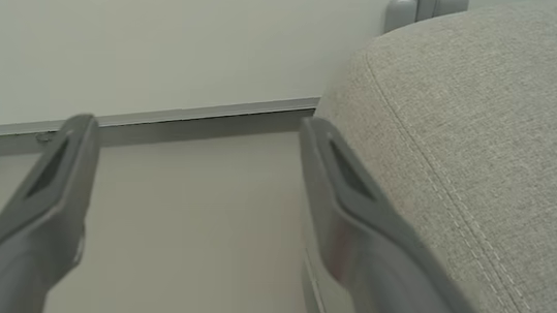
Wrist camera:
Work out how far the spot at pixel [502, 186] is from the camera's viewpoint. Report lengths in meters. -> 0.296 m
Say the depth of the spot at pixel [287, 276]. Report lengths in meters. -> 0.647 m
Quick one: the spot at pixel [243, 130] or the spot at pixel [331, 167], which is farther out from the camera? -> The spot at pixel [243, 130]
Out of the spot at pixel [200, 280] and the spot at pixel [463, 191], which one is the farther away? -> The spot at pixel [200, 280]
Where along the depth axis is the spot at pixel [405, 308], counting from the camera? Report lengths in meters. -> 0.074 m
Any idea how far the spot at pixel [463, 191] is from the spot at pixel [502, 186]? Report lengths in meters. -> 0.019 m
